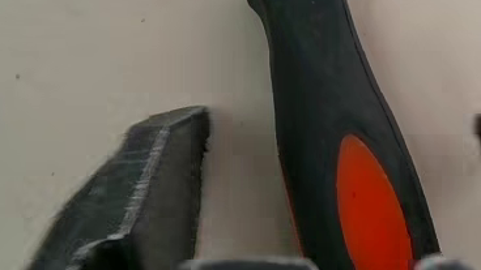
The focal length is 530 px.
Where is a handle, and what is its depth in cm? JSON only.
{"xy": [356, 195], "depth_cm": 9.0}
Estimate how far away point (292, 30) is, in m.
0.095
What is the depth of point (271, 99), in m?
0.110
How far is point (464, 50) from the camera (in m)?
0.111
